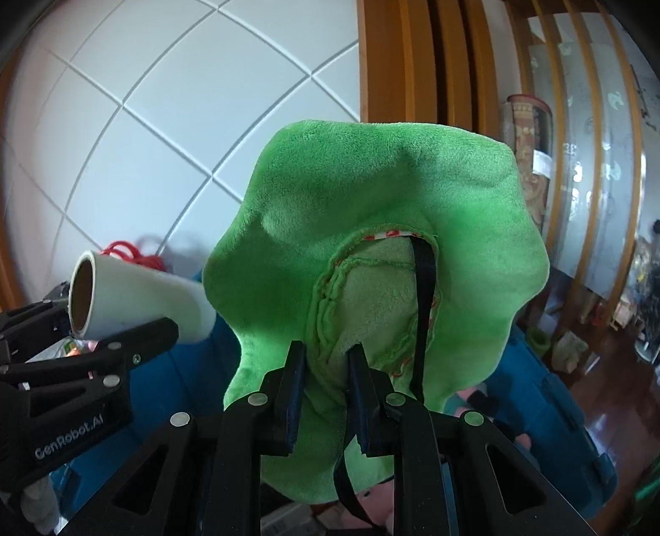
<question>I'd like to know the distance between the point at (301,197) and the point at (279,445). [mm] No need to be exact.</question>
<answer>Straight line: 93 mm.</answer>
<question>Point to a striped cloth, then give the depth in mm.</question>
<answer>This image doesn't seem to have a striped cloth in it.</answer>
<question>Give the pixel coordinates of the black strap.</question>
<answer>(425,288)</answer>
